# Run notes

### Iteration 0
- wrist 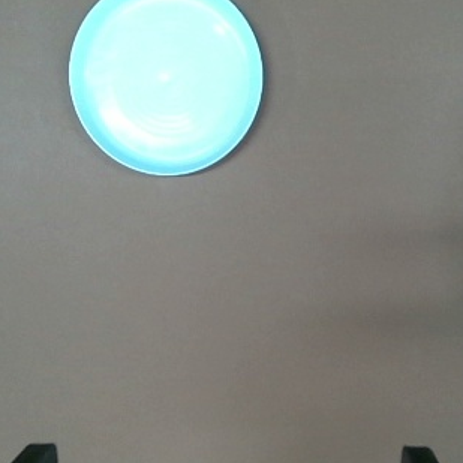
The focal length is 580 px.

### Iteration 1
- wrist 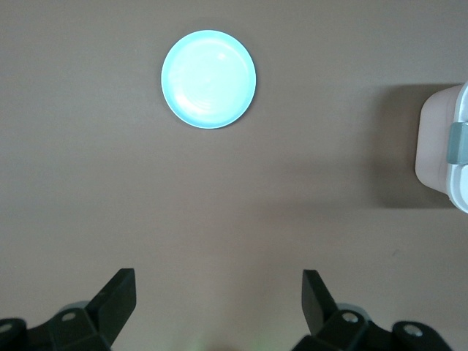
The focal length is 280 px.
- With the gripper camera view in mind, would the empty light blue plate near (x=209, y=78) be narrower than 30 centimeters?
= Yep.
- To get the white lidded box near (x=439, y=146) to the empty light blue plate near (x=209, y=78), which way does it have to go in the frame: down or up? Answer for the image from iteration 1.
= up
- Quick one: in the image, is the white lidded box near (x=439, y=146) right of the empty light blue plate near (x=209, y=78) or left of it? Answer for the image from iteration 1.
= right
